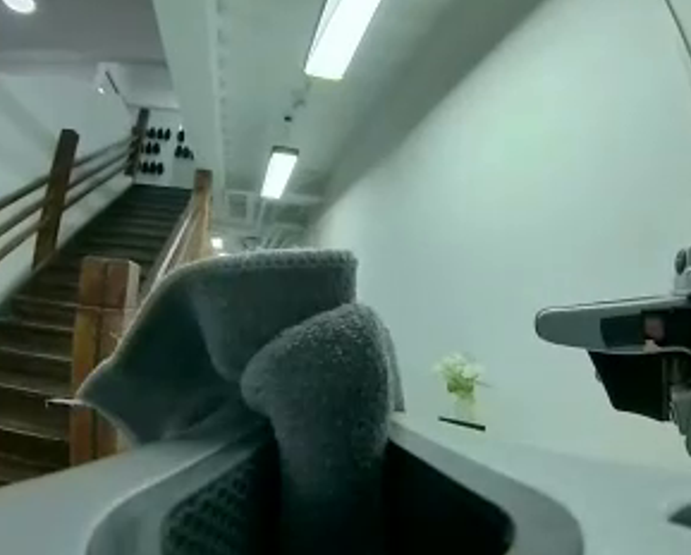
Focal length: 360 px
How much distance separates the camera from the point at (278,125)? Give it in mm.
The camera is 2613 mm from the point at (278,125).
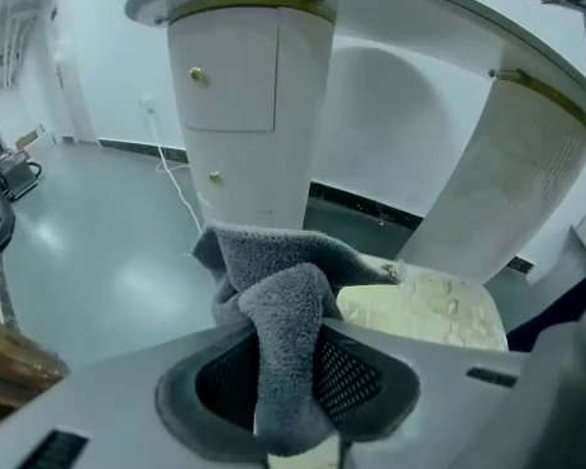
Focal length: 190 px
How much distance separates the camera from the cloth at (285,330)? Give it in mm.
The camera is 88 mm from the cloth at (285,330).
